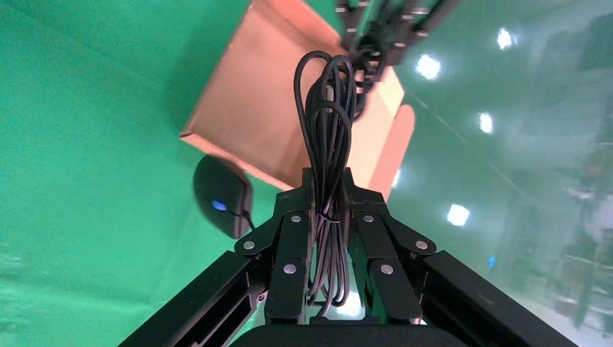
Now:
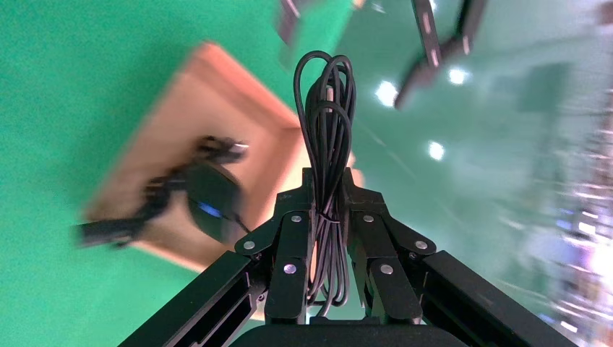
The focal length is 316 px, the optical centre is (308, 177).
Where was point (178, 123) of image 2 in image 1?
[249, 59]
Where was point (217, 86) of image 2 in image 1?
[279, 26]
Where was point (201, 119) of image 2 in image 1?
[267, 56]
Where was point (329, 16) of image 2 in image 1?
out of view
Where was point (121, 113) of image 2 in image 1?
[204, 48]
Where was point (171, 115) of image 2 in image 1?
[243, 51]
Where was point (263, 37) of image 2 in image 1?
out of view
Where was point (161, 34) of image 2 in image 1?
out of view
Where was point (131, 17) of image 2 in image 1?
out of view
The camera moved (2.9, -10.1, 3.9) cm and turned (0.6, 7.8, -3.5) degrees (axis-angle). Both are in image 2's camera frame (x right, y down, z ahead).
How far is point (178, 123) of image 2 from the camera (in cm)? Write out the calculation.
In image 1: (249, 59)
Lens distortion: small
Corrected for the turn = (249, 59) rotated by (-0.6, -7.8, 3.5) degrees = (211, 54)
Disparity in y = 54 − 123 = -69 px
Pixels from centre = 54 − 177 = -123 px
Depth = (focal length × move down − pixels from centre × move ahead) / disparity = (316 × (-10.1) − (-123) × 3.9) / (-69) = (-3191.6 − (-479.7)) / (-69) = -2711.9 / (-69) = 39.3 cm
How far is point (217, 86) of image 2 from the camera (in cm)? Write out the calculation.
In image 1: (279, 26)
Lens distortion: small
Corrected for the turn = (279, 26) rotated by (-0.6, -7.8, 3.5) degrees = (245, 24)
Disparity in y = 24 − 86 = -62 px
Pixels from centre = 24 − 177 = -153 px
Depth = (focal length × move down − pixels from centre × move ahead) / disparity = (316 × (-10.1) − (-153) × 3.9) / (-62) = (-3191.6 − (-596.7)) / (-62) = -2594.9 / (-62) = 41.9 cm
